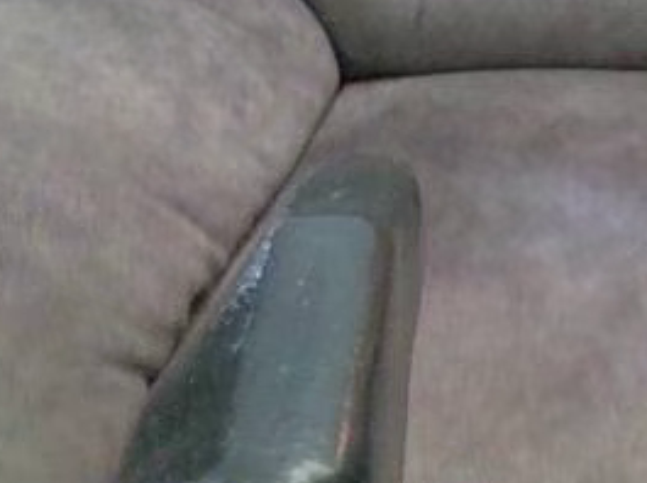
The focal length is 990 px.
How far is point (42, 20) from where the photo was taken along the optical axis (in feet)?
1.797

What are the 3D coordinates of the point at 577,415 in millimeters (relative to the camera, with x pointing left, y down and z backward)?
(-107, 73, -408)

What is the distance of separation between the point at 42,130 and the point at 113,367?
122 mm

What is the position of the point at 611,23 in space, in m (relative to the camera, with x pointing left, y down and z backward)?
(-0.209, -0.160, -0.696)

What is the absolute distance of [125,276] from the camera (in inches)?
17.89

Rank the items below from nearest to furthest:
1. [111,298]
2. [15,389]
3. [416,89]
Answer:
[15,389], [111,298], [416,89]

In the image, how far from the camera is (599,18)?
27.39 inches

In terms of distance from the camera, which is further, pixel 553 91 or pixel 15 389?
pixel 553 91

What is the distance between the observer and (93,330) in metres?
0.427

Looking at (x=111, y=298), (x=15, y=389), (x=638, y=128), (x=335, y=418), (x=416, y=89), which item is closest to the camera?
(x=335, y=418)

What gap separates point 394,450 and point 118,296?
1.266ft

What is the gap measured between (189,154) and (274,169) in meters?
0.086

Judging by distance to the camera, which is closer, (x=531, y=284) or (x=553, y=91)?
(x=531, y=284)

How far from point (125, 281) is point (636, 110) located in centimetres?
36.0

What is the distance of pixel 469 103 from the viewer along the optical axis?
0.678 meters

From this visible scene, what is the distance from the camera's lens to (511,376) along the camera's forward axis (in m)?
0.429

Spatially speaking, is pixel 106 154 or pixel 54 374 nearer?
pixel 54 374

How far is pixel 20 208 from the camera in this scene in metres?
0.435

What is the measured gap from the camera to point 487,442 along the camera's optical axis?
40.7 centimetres

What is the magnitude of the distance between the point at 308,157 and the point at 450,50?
0.525 ft

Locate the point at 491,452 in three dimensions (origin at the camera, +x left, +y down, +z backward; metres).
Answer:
(-0.069, 0.086, -0.403)

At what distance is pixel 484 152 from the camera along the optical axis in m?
0.599

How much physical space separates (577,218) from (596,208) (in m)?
0.014
